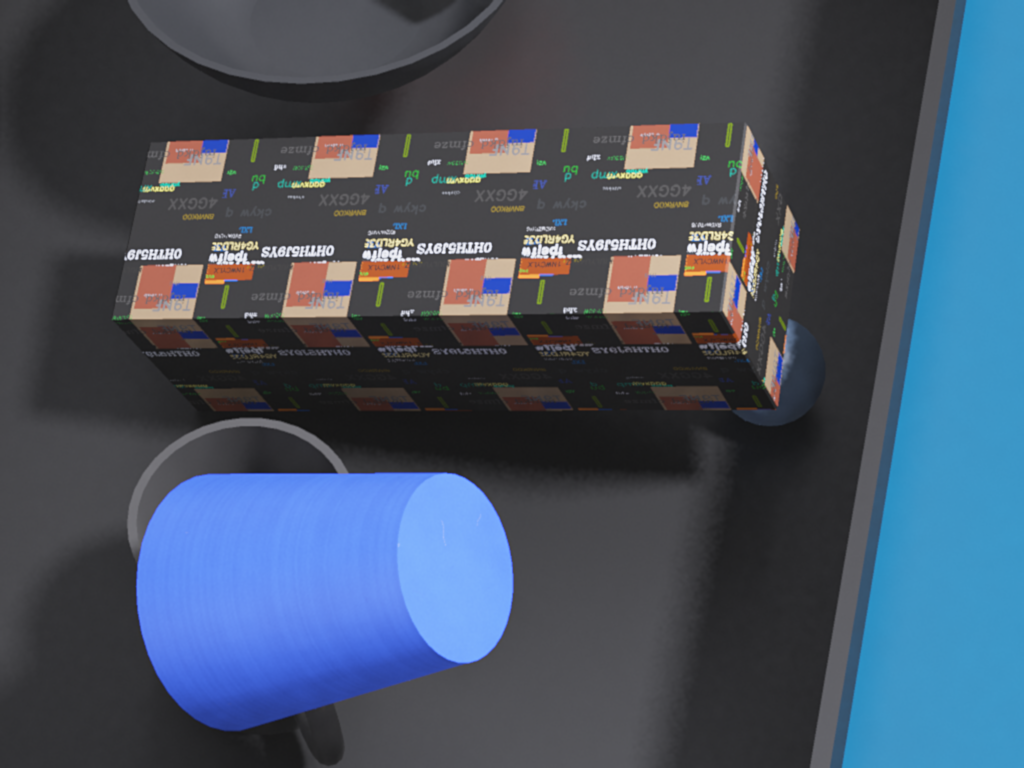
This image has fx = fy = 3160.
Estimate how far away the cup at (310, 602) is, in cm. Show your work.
Physical size ≈ 11.3 cm
Edges: (138, 602), (510, 602)
Size in the image = 510 - 138 = 372 px
Distance = focal length * physical size / size in the image = 3160 * 11.3 / 372 = 96.0 cm
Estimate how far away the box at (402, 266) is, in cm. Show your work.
Physical size ≈ 23.5 cm
Edges: (123, 267), (794, 265)
Size in the image = sqrt((794 - 123)^2 + (267 - 265)^2) = 671 px
Distance = focal length * physical size / size in the image = 3160 * 23.5 / 671 = 110.7 cm
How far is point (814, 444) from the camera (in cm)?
114.5
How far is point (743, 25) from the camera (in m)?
1.254
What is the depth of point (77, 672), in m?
1.108
